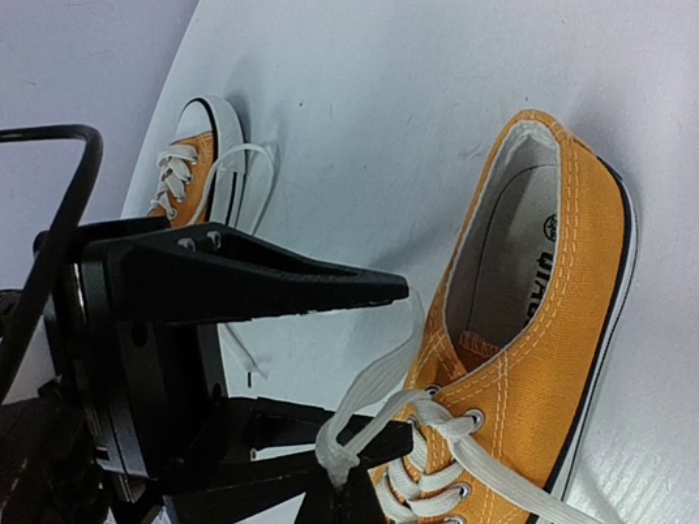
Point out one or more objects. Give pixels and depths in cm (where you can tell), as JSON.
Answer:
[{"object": "shoe", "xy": [541, 313], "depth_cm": 13.6}, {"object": "lace", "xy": [378, 391]}]

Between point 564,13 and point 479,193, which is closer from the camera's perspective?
point 479,193

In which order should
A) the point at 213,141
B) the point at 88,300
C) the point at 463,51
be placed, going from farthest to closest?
the point at 213,141
the point at 463,51
the point at 88,300

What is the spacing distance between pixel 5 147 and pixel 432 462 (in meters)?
0.618

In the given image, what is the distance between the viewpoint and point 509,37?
0.213 metres

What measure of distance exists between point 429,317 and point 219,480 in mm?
88

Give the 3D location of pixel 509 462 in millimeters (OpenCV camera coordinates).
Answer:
(59, 74, 148)

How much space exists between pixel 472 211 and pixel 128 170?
58.3cm

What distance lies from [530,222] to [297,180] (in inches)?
7.33

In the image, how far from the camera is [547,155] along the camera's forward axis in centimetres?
16.3

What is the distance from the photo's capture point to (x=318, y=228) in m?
0.295

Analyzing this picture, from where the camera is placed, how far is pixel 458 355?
0.157 metres

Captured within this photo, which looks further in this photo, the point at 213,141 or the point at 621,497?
the point at 213,141

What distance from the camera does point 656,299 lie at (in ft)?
0.503

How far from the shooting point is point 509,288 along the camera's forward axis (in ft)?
0.586

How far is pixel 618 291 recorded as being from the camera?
0.142 m

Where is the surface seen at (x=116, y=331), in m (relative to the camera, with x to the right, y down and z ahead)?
(-0.061, 0.019, 0.106)

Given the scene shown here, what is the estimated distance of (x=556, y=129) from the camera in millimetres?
121
